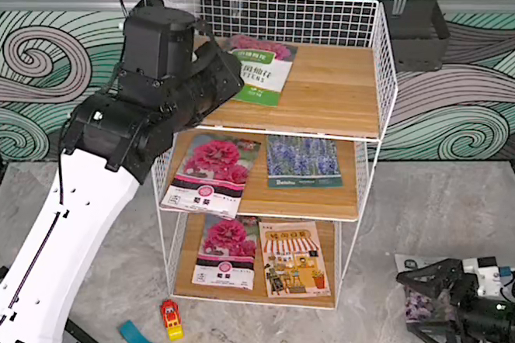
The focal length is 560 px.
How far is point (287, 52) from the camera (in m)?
0.806
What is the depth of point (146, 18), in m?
0.527
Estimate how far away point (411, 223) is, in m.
1.138
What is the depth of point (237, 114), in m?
0.701
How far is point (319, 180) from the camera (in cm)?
86.2
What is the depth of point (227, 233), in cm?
109.5
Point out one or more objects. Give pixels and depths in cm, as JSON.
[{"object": "red yellow toy car", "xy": [170, 310], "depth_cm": 97.8}, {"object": "black box on rail", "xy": [419, 34], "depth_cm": 97.5}, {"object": "teal toy block", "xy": [127, 328], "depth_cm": 97.7}]
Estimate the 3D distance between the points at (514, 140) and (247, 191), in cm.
71.9
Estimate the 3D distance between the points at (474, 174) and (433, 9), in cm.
42.0
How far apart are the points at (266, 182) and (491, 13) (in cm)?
54.2
